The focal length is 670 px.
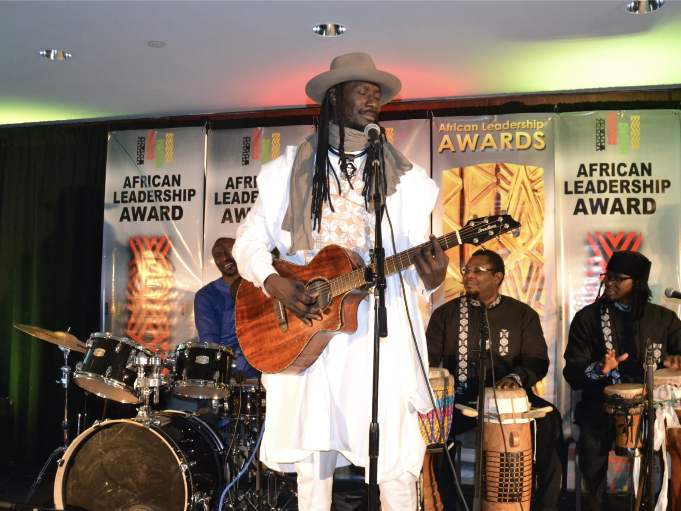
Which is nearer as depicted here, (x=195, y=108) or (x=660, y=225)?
(x=660, y=225)

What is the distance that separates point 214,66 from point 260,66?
0.38m

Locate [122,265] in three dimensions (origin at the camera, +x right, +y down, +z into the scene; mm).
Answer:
(-2201, 100, 6837)

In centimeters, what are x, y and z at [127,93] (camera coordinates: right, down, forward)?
(-199, -152, 636)

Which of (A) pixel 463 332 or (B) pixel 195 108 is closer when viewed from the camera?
(A) pixel 463 332

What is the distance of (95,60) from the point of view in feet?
18.2

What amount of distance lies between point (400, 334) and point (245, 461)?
3129 millimetres

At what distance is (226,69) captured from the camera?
5687 mm

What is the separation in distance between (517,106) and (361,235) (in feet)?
12.5

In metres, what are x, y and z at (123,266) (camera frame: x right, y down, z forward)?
(-2.19, 0.11, 6.83)

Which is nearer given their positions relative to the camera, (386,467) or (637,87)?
(386,467)

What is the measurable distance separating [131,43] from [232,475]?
10.8 ft

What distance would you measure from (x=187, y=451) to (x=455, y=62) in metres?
3.62

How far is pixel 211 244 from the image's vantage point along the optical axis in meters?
6.63

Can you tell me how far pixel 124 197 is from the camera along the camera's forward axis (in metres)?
6.94

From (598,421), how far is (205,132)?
176 inches

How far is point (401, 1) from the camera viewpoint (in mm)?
4378

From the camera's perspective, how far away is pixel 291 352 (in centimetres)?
279

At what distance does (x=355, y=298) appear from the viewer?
2.81 metres

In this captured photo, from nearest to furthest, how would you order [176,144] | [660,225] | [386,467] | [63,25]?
1. [386,467]
2. [63,25]
3. [660,225]
4. [176,144]

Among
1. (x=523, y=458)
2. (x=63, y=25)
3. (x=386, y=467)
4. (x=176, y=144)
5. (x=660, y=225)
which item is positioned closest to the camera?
(x=386, y=467)

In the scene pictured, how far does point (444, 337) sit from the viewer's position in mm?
5410

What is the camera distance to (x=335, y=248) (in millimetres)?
2906
